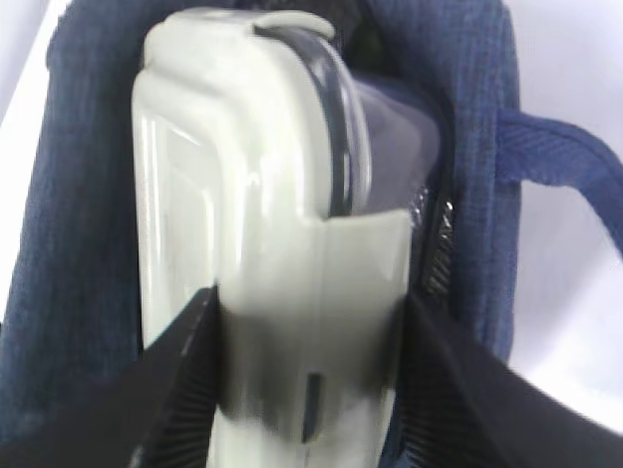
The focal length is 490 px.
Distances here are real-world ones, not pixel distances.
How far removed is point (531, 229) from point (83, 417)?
9.21 inches

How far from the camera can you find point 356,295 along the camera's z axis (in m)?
0.10

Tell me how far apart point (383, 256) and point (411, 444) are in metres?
0.04

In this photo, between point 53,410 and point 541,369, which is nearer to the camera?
point 53,410

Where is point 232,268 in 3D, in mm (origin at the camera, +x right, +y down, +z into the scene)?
(-16, 7, 101)

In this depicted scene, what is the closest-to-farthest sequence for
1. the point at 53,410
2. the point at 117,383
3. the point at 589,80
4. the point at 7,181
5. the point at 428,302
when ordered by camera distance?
the point at 117,383
the point at 428,302
the point at 53,410
the point at 589,80
the point at 7,181

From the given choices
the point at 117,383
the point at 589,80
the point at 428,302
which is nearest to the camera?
the point at 117,383

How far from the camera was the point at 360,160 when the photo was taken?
0.09m

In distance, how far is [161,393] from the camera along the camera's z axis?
0.07m

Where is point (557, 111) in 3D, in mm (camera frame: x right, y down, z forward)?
(126, -63, 249)

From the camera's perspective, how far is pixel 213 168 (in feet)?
0.35

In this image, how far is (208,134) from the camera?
10.5 centimetres

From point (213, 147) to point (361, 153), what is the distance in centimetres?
3.2

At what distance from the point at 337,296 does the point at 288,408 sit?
0.03 meters

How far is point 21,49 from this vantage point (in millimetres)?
578

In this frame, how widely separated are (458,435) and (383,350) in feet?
0.11

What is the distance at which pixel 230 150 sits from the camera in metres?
0.10

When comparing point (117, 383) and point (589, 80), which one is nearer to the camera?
point (117, 383)

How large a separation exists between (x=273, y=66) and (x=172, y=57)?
4.0 centimetres

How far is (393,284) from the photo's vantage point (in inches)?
4.01

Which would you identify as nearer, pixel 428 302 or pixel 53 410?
pixel 428 302

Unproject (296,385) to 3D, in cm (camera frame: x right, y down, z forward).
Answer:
(-0.3, 3.1, 10.2)

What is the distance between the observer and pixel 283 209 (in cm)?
9.3
